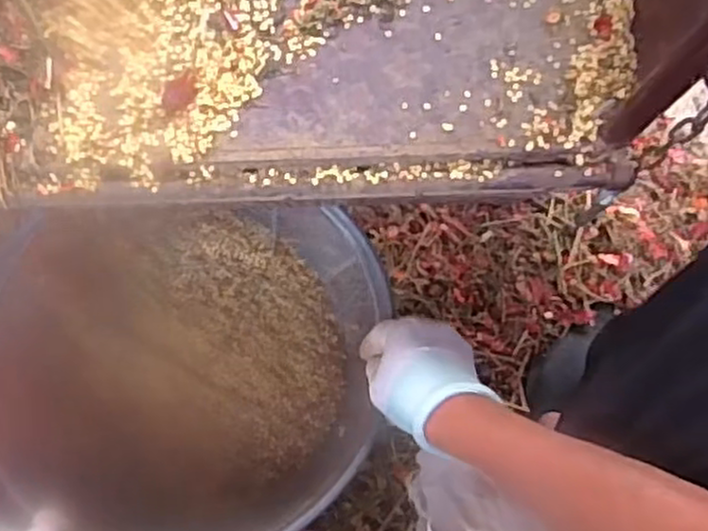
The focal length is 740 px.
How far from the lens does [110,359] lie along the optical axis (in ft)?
2.465

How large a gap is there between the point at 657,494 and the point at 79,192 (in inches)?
14.39

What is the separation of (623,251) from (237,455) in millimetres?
457

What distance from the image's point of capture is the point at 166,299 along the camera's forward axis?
0.771m

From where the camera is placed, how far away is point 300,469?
2.321 ft

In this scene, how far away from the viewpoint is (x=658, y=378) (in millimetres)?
435

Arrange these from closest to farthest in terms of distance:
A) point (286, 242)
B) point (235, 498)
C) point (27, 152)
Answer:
1. point (27, 152)
2. point (235, 498)
3. point (286, 242)

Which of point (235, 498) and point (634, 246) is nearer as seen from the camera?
point (235, 498)

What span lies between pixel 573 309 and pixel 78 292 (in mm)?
528

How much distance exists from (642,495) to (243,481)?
1.408ft

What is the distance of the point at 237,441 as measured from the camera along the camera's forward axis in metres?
0.717

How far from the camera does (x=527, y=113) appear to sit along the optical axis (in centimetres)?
45.6

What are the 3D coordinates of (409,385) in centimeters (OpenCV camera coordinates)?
(3.7, 8.4, 51.1)

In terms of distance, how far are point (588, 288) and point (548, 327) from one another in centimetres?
5.7

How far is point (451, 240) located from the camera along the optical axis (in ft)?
2.675

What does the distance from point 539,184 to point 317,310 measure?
35.1 centimetres

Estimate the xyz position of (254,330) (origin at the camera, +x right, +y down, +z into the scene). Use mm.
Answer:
(-103, 67, 746)

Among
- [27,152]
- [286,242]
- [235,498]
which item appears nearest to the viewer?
[27,152]

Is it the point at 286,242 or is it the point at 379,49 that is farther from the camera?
the point at 286,242

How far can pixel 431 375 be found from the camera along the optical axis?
509mm

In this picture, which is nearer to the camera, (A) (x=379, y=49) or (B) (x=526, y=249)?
(A) (x=379, y=49)

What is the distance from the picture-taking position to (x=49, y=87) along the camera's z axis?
45.1 centimetres

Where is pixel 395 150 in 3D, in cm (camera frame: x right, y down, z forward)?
(2.3, -6.9, 45.1)
